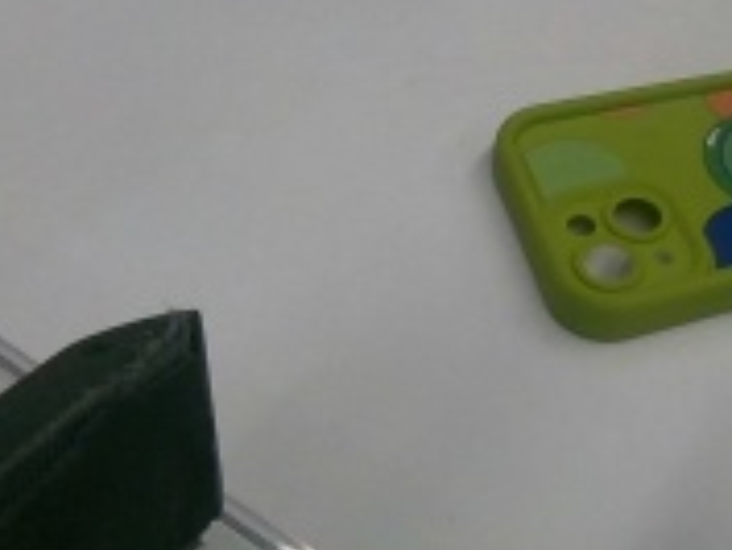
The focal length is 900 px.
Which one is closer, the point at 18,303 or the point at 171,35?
the point at 18,303

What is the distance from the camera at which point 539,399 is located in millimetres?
206

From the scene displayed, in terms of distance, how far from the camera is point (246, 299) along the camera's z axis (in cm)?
23.5

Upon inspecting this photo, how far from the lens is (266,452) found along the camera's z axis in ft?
0.677

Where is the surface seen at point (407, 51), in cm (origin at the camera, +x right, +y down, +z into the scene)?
(1.4, -7.1, 29.2)

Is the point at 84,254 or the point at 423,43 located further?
the point at 423,43

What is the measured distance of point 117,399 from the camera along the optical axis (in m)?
0.077

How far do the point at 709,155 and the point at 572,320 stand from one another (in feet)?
0.217

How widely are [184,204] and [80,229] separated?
2.6cm

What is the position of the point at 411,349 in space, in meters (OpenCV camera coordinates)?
(0.012, 0.018, 0.219)

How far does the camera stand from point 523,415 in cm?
20.4

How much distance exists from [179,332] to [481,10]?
24.3 cm

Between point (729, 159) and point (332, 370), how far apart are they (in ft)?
0.394

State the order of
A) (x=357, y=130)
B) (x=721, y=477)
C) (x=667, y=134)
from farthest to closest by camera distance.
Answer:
(x=357, y=130), (x=667, y=134), (x=721, y=477)

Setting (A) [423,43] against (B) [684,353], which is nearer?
(B) [684,353]

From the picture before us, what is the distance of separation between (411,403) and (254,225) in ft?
0.232

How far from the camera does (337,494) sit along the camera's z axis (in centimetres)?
19.8

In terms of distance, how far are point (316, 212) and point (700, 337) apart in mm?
107

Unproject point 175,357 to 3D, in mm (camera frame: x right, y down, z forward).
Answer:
(-16, 7, 85)

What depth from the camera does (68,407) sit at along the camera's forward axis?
7.4cm

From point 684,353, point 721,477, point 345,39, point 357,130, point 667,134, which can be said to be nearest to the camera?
point 721,477

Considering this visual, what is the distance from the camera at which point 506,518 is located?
18.8 cm

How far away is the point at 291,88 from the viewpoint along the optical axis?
0.934 ft
